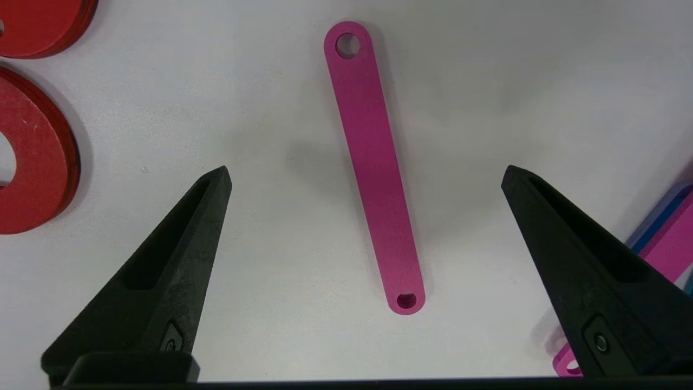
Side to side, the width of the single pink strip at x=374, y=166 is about 2 cm.
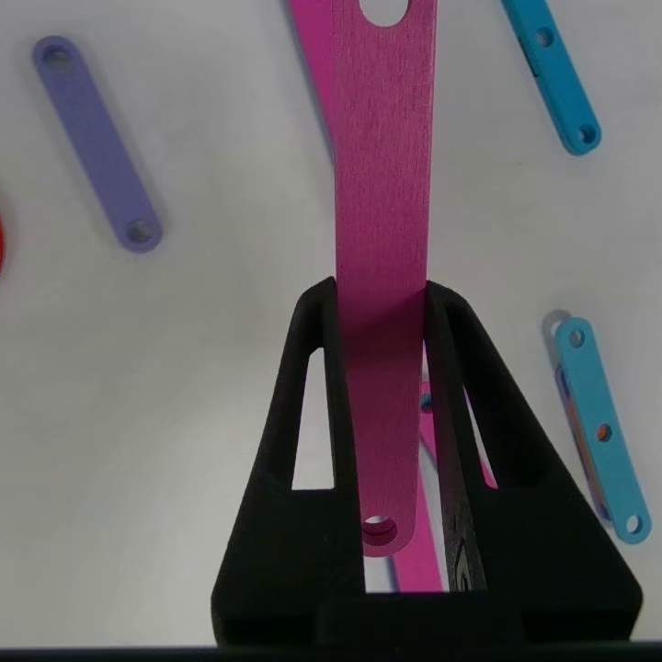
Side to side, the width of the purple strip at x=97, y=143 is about 2 cm.
